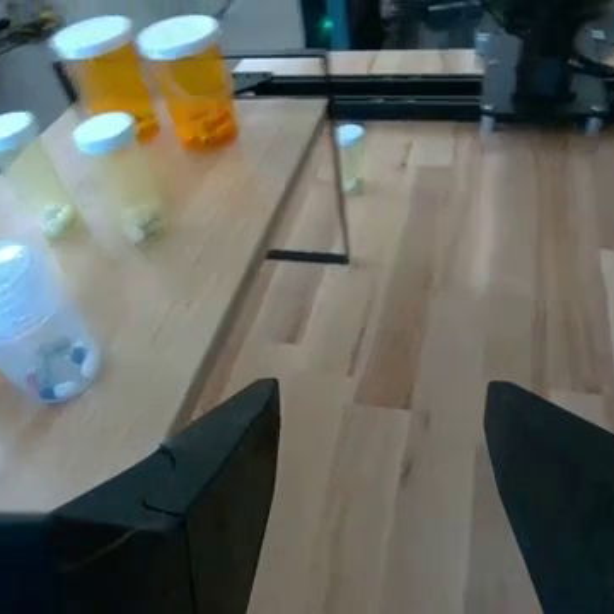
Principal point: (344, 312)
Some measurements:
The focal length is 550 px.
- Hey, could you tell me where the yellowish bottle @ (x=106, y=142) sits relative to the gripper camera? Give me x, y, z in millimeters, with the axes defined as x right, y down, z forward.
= [-105, -75, 244]
